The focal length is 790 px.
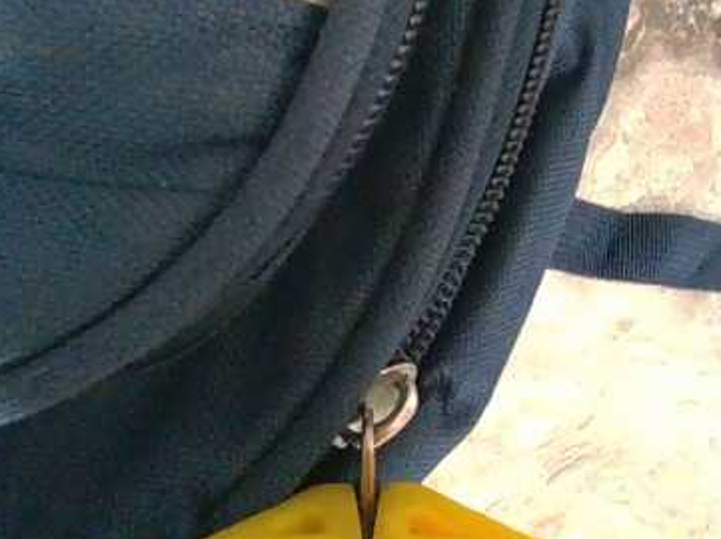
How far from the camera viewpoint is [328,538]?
0.08 metres

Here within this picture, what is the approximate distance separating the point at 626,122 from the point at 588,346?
7.3 centimetres

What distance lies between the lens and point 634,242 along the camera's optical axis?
250mm

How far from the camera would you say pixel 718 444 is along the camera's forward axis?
26.1 cm

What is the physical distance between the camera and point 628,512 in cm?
24.7

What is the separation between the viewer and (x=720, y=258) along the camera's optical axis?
0.26 m

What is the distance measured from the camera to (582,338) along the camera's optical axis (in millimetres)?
243

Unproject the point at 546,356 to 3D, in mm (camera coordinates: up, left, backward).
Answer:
(-26, -56, -239)

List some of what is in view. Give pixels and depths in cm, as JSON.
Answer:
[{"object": "strap", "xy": [692, 254], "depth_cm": 25.8}]

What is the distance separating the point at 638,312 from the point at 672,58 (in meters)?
0.09

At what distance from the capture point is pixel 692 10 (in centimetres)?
26.4

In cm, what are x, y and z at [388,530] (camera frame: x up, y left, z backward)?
(-2.6, -0.3, -7.9)

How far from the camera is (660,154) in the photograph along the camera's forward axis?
0.26 m

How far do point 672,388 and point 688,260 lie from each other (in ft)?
0.14
